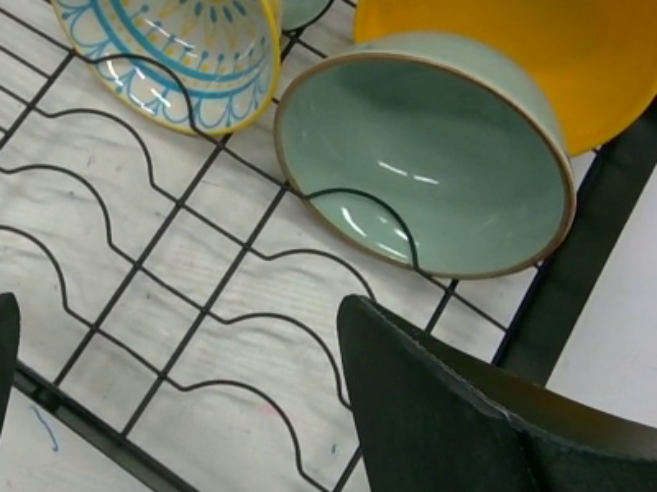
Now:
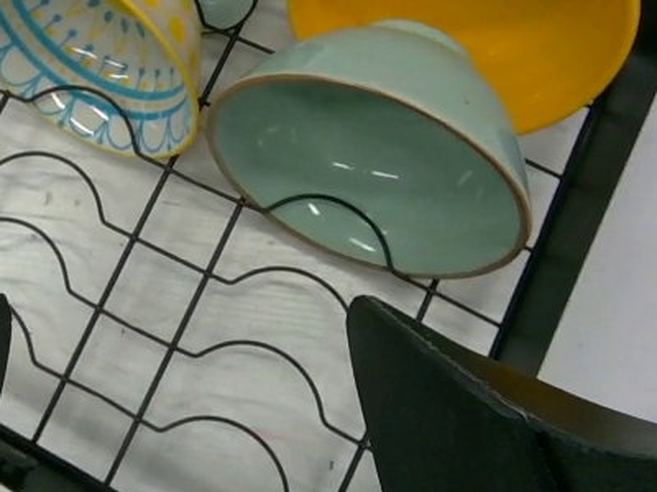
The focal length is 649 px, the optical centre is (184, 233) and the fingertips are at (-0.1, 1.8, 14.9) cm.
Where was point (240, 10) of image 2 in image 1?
[309, 14]
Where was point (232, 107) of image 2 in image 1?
[310, 84]
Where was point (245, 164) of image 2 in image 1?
[299, 148]
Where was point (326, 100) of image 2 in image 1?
[390, 101]
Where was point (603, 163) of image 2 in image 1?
[611, 202]
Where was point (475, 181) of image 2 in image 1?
[514, 191]
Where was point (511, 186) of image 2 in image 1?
[566, 184]
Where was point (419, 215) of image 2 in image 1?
[451, 220]
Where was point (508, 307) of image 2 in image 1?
[514, 316]
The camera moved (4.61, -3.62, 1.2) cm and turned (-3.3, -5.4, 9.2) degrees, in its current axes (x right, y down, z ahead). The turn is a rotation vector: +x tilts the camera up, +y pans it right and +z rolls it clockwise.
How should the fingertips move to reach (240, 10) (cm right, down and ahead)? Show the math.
In image 1: (309, 14)
Lens distortion: small
Without the rotation = (309, 14) rotated by (3.3, 5.4, -9.2) degrees = (335, -57)
Shift in x = 335 - 240 = 95 px
Pixels from centre = 335 - 184 = 151 px
Depth = (focal length × move right - pixels from centre × move ahead) / shift = (649 × 4.61 - 151 × 1.2) / 95 = (2991.89 - 181.2) / 95 = 2810.69 / 95 = 29.6 cm
Right of the camera = (x - centre x) × depth / focal length = (240 - 184) × 29.6 / 649 = 2.6 cm
Down from the camera = (y - centre y) × depth / focal length = (10 - 233) × 29.6 / 649 = -10.2 cm
From the fingertips = (right, down, depth) - fingertips = (2.6, -10.2, 29.6) - (-0.1, 1.8, 14.9) = (2.7, -12.0, 14.7) cm
Between the fingers? no
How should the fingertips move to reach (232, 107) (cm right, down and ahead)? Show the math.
In image 1: (310, 84)
Lens distortion: small
Without the rotation = (310, 84) rotated by (3.3, 5.4, -9.2) degrees = (347, 16)
Shift in x = 347 - 232 = 115 px
Pixels from centre = 347 - 184 = 163 px
Depth = (focal length × move right - pixels from centre × move ahead) / shift = (649 × 4.61 - 163 × 1.2) / 115 = (2991.89 - 195.6) / 115 = 2796.29 / 115 = 24.3 cm
Right of the camera = (x - centre x) × depth / focal length = (232 - 184) × 24.3 / 649 = 1.8 cm
Down from the camera = (y - centre y) × depth / focal length = (107 - 233) × 24.3 / 649 = -4.7 cm
From the fingertips = (right, down, depth) - fingertips = (1.8, -4.7, 24.3) - (-0.1, 1.8, 14.9) = (1.9, -6.5, 9.4) cm
Between the fingers? no
